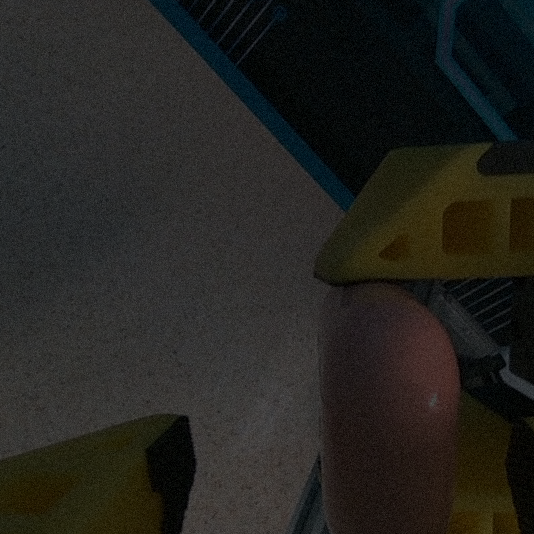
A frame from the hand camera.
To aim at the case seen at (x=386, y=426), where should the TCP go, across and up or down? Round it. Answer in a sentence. Translate 0 centimeters to the right and 2 centimeters up.
